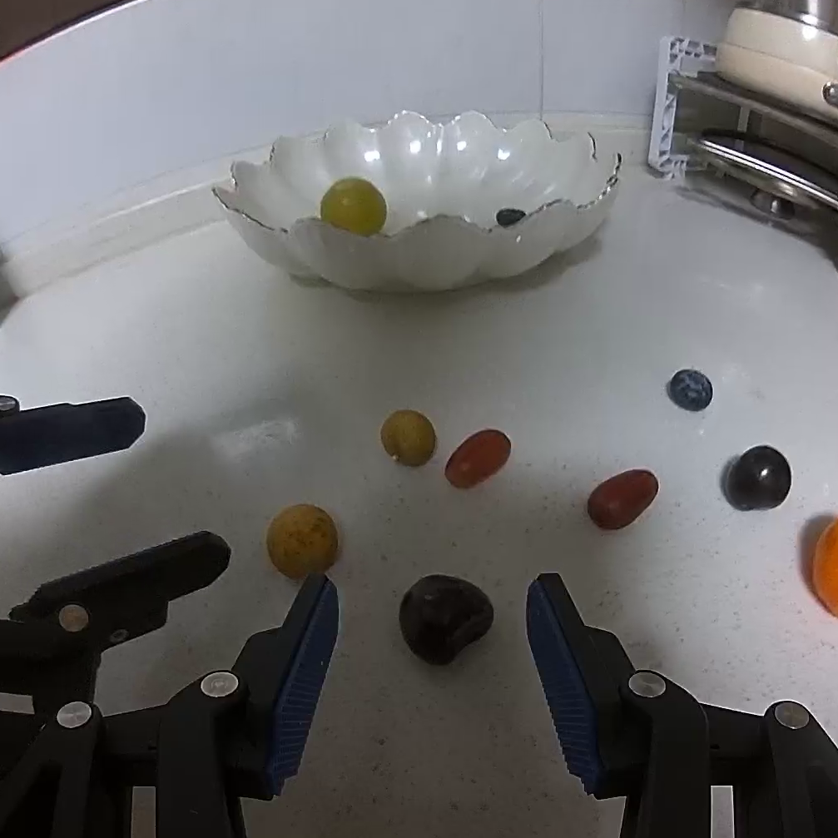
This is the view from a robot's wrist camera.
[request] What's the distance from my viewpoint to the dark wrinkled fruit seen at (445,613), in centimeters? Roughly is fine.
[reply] 15
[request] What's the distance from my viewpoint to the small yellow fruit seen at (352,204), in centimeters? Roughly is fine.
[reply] 32
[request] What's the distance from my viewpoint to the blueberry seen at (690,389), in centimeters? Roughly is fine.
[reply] 23
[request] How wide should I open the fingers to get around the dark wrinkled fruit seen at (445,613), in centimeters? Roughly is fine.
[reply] 3
